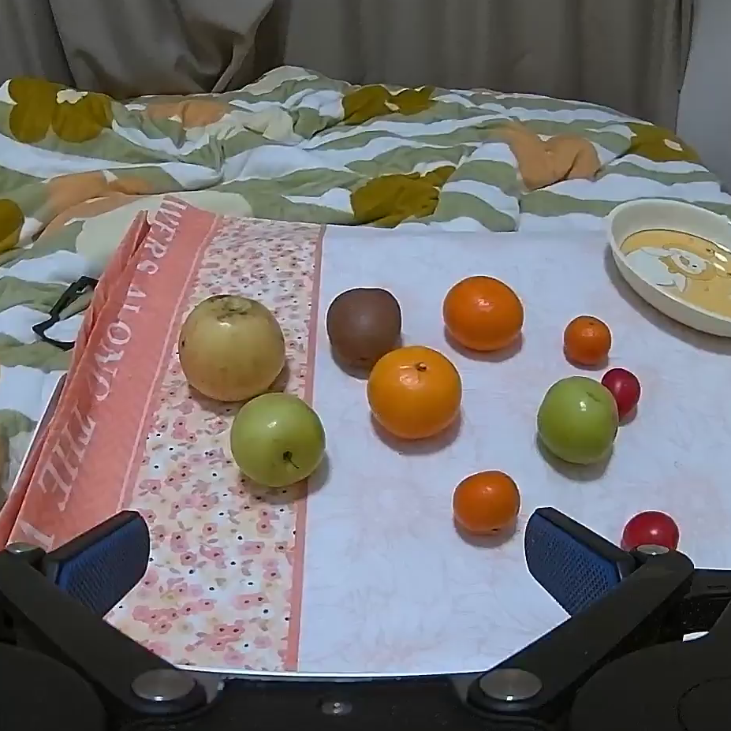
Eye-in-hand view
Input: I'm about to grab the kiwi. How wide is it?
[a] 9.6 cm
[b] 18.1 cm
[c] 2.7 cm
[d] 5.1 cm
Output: [d]
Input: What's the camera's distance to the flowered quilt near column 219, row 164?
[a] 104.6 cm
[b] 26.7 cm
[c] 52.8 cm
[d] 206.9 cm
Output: [a]
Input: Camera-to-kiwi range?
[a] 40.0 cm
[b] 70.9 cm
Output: [a]
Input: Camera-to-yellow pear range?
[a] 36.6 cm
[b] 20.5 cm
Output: [a]
